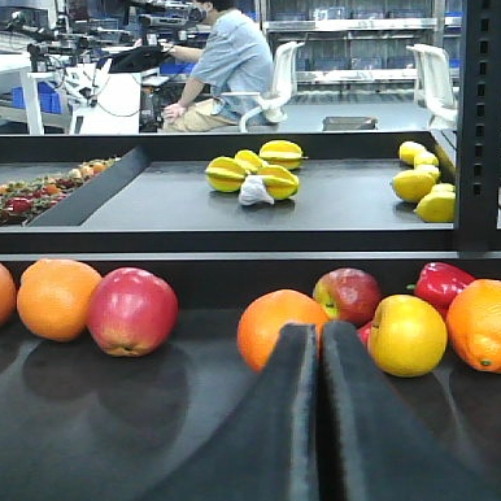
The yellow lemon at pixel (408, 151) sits 147 cm from the camera.
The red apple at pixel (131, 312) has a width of 9 cm.
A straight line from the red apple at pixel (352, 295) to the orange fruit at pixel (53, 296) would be 33 cm long.
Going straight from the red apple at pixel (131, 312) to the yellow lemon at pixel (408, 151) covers 92 cm.
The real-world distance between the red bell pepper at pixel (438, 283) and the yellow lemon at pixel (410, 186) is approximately 49 cm.
